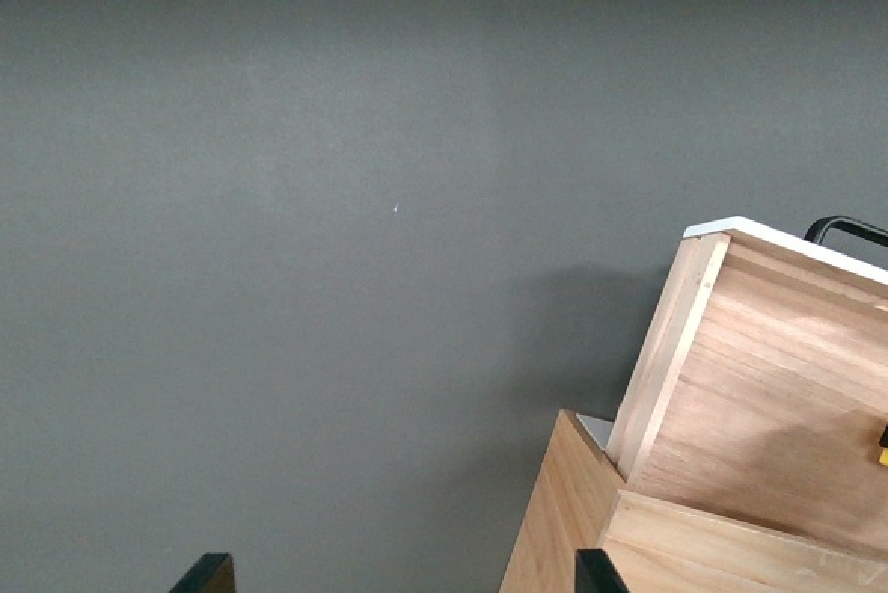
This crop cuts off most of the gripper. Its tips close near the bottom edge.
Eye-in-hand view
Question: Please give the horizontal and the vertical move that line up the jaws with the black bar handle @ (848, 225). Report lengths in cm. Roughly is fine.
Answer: 30 to the right, 14 up

